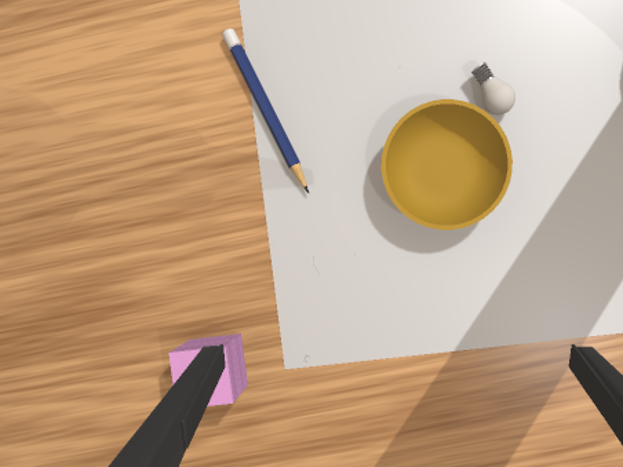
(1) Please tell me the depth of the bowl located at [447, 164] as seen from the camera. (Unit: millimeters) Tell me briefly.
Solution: Depth: 357 mm.
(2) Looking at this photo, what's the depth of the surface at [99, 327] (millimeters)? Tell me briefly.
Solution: 399 mm or so.
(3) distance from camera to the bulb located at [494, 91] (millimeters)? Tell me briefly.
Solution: 336 mm.
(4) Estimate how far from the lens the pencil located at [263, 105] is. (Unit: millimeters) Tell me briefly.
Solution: 369 mm.
